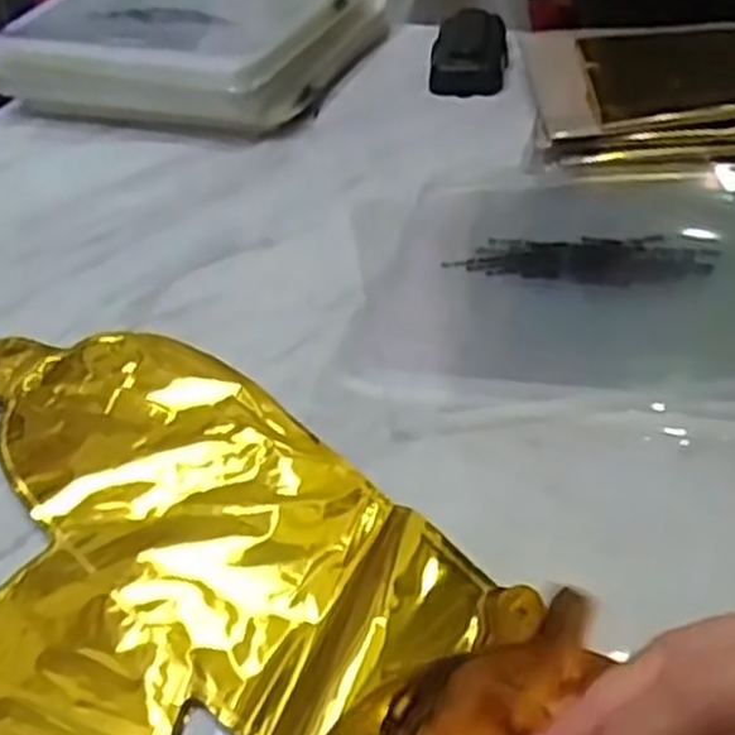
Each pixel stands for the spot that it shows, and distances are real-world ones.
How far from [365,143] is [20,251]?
0.751 feet

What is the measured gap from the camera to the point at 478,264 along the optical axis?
49.8cm

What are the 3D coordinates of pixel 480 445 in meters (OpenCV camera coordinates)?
(0.046, 0.032, 0.391)

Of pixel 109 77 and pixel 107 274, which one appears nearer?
pixel 107 274

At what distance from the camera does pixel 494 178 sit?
0.56 metres

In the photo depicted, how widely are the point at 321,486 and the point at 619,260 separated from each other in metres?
0.22

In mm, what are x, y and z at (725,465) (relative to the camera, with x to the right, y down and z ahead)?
(139, 38, 374)

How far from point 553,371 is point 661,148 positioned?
0.20 m

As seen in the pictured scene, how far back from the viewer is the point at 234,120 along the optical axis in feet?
2.05

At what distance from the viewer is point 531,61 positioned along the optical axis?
26.87 inches

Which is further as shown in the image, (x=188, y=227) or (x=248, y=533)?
(x=188, y=227)

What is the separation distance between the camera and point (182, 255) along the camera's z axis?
52.7 cm

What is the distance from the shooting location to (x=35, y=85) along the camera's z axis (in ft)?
2.17

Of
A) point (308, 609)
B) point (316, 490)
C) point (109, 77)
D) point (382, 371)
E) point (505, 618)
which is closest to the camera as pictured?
point (505, 618)

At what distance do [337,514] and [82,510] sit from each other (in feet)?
0.33

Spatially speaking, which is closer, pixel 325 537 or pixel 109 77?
pixel 325 537

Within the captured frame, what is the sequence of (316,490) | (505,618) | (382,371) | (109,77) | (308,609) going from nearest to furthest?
(505,618)
(308,609)
(316,490)
(382,371)
(109,77)

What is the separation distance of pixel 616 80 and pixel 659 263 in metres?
0.17

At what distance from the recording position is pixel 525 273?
0.49 m

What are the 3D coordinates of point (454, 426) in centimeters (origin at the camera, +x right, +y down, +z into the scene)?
(3.6, 2.5, 39.9)

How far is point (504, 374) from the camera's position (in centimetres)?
42.7

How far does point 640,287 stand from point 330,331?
6.10 inches

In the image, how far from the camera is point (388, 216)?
555 mm
